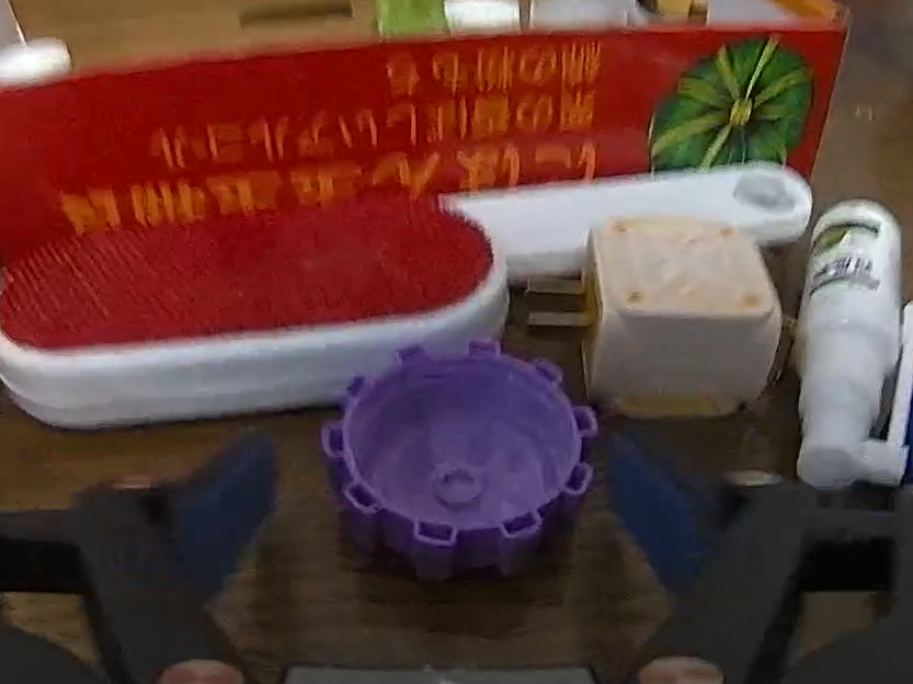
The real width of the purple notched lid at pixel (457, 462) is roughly five centimetres.
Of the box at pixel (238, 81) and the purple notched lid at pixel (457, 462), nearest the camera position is the purple notched lid.
